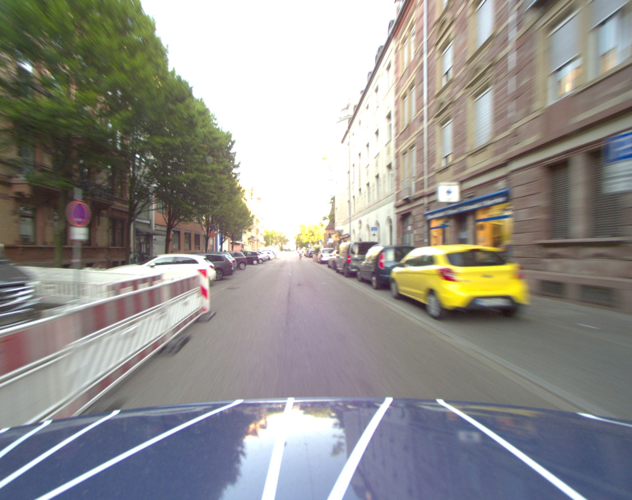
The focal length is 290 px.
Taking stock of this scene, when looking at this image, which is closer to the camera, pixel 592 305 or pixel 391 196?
pixel 592 305

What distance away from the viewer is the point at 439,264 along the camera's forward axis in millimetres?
6316

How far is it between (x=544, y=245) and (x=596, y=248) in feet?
4.54

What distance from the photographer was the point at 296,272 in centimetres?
2107

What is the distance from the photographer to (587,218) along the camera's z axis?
7235mm

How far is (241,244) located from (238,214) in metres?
38.6

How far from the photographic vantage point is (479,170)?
36.2 ft

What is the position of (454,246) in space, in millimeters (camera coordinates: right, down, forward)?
(5787, -131, 12880)

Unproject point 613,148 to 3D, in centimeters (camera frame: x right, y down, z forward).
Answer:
(436, -150, 474)

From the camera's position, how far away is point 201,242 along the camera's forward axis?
1587 inches

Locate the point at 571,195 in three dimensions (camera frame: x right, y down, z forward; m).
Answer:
(6.22, -1.32, 7.76)

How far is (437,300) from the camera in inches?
235

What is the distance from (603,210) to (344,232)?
3237 cm

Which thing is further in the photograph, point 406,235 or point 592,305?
point 406,235

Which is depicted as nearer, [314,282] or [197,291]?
[197,291]

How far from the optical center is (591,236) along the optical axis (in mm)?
7274

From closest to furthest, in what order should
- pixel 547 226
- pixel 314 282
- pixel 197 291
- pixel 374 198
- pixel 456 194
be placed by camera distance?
pixel 197 291 < pixel 547 226 < pixel 456 194 < pixel 314 282 < pixel 374 198

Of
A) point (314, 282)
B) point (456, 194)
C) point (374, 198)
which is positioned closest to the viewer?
point (456, 194)

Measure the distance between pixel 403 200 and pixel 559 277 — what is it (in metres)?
9.94

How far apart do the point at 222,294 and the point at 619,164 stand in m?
11.0

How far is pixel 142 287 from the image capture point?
5638 millimetres

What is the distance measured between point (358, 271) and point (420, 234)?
447 centimetres

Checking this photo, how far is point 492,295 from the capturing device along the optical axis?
19.0ft
